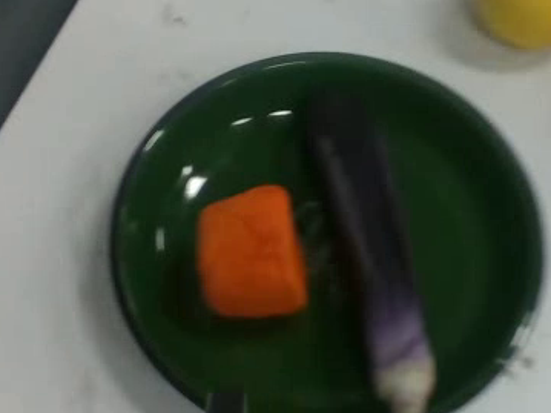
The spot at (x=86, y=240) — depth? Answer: approximately 50.1 cm
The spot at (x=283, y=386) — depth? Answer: approximately 44.9 cm
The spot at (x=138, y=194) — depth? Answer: approximately 47.8 cm
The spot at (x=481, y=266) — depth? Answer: approximately 47.4 cm
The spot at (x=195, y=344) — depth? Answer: approximately 45.6 cm
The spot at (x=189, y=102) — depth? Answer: approximately 50.0 cm
